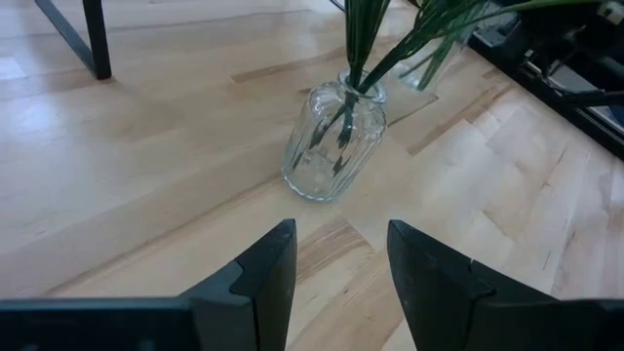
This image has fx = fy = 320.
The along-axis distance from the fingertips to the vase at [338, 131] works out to 4 inches.
